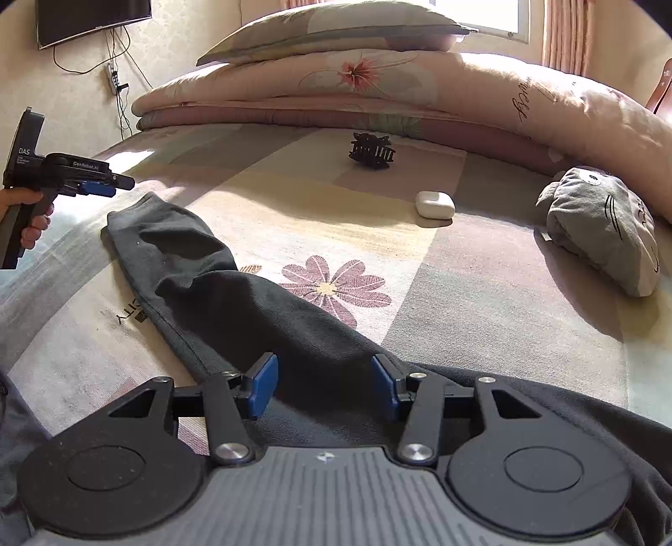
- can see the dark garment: Yes.
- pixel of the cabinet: Cabinet not visible.
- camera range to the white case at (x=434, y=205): 35.4 centimeters.
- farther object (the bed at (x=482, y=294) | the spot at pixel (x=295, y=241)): The spot at pixel (x=295, y=241).
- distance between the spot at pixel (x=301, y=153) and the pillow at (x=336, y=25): 36.6 centimeters.
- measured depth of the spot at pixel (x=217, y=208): 41.5 centimeters.
